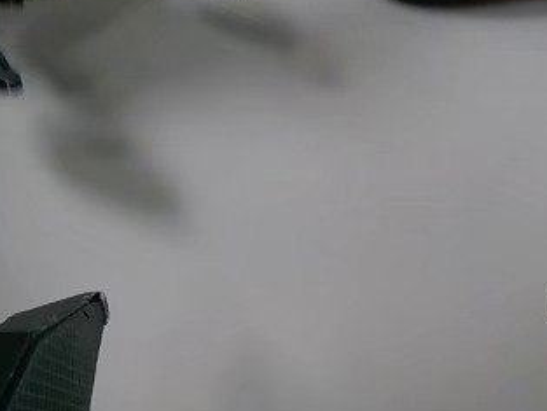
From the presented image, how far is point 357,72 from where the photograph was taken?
24.1 centimetres

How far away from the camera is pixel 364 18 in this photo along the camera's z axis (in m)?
0.262

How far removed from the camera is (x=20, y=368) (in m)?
0.070

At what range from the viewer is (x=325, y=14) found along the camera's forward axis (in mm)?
266

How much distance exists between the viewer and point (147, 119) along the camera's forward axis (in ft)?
0.780
